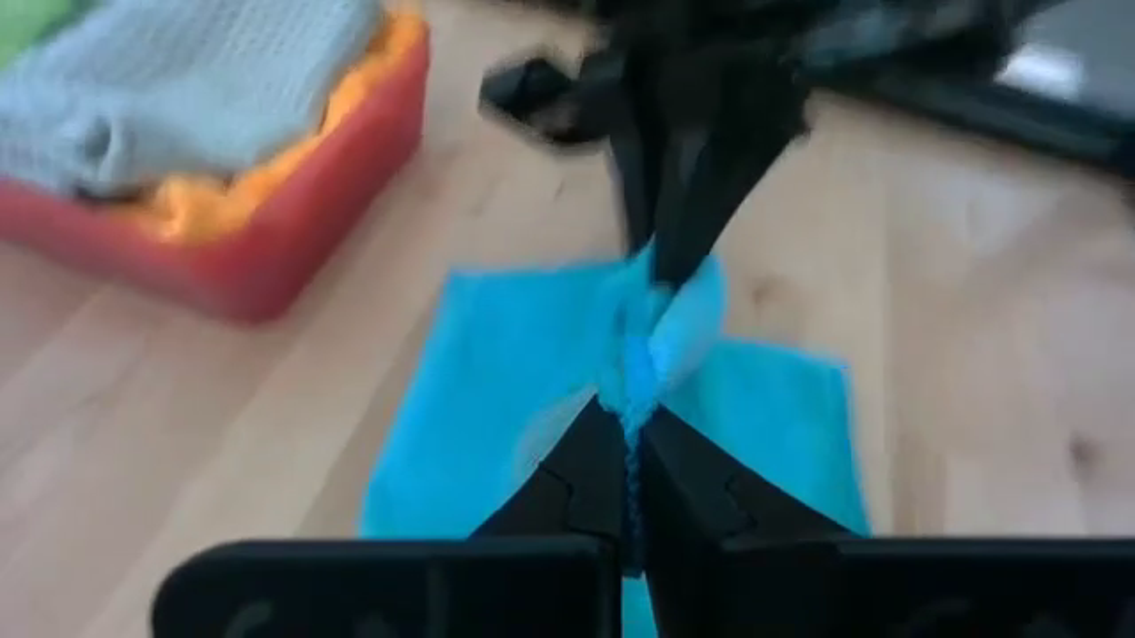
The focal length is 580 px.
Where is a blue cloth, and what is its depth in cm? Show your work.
Location: (541, 337)
Opposite edges: (405, 397), (846, 392)
Size in pixels = sqrt((846 - 405)**2 + (397 - 392)**2) = 441 px
Physical size ~ 21.3 cm
Distance = focal length * physical size / size in pixels = 580 * 21.3 / 441 = 28.0 cm
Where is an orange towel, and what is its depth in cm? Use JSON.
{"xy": [195, 210], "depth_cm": 20.7}
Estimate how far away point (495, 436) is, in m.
0.246
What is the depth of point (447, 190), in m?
0.333
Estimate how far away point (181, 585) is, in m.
0.035
